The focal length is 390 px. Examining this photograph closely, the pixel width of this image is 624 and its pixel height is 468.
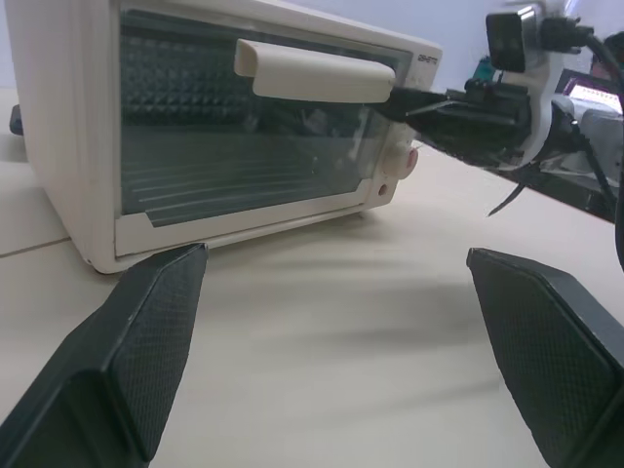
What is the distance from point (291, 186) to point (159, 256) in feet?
0.77

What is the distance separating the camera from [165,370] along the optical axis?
0.07m

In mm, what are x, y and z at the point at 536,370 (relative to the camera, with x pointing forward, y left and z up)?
(72, -42, -26)

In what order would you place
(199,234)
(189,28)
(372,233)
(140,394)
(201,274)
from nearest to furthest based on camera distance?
(140,394) → (201,274) → (189,28) → (199,234) → (372,233)

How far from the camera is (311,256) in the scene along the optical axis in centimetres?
32.5

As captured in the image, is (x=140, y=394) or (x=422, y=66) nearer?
(x=140, y=394)

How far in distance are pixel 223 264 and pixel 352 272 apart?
0.10 meters

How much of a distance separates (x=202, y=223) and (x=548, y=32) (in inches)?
10.12

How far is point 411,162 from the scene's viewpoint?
0.37 m

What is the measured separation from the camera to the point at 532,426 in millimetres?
73

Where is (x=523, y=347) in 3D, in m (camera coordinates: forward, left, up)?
(0.076, -0.042, -0.022)

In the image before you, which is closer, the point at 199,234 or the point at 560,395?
the point at 560,395

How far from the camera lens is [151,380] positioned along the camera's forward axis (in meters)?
0.07

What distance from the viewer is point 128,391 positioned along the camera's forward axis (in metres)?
0.06

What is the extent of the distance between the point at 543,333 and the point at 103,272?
24.0 cm

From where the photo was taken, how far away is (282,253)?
31.9cm

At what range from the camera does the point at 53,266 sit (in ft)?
0.81

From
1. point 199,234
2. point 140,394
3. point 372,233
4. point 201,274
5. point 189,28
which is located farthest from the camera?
point 372,233

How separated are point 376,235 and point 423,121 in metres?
0.13

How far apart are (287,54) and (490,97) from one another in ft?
0.48

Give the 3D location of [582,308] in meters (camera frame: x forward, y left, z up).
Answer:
(0.065, -0.047, -0.013)

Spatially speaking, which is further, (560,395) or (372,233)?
(372,233)

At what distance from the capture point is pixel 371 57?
0.939ft
